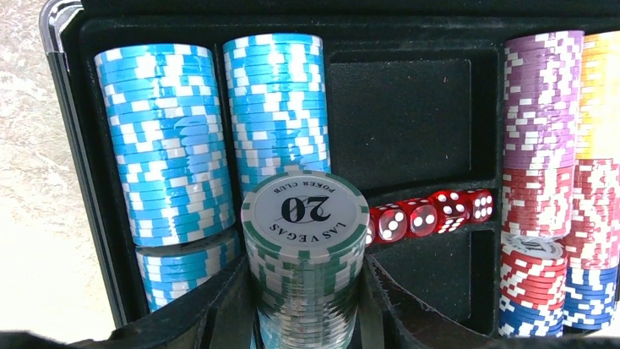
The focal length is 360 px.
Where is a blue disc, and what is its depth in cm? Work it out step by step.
Location: (145, 84)
Opposite edges: (102, 88), (215, 81)
Apparent size = sqrt((215 - 102)^2 + (88 - 81)^2) = 113 px
Real size: about 3.7 cm
Distance = focal length * real size / apparent size = 360 * 3.7 / 113 = 11.8 cm
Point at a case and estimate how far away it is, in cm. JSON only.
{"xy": [414, 46], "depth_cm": 17.0}
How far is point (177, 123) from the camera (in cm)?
12.3
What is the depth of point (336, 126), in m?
0.184
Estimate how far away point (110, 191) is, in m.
0.133
